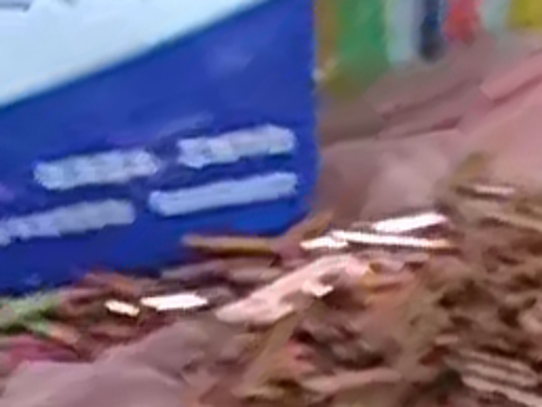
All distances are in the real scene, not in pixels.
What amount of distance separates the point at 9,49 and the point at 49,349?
0.180 m

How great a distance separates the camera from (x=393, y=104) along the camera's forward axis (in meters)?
1.134

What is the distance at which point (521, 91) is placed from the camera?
3.770ft

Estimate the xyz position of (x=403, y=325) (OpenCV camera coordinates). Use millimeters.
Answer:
(72, 67, 878)

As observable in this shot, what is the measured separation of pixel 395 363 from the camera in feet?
2.826

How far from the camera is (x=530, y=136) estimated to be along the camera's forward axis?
1.160m

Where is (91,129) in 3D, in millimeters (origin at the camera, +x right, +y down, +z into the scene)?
(-121, -50, 1063)

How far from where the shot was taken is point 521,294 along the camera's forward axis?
35.09 inches

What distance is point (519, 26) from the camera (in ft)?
3.732

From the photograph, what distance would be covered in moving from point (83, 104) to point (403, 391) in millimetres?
332

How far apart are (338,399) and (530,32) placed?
405 mm

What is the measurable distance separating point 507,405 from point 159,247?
0.241 meters

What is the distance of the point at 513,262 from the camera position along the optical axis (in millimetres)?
931

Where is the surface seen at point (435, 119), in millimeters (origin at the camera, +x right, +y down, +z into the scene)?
(115, -59, 1114)

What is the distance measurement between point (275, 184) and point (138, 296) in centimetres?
11.0

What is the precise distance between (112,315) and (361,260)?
0.496 ft

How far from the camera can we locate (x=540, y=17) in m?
1.139

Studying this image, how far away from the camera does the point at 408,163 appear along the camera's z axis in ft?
3.621
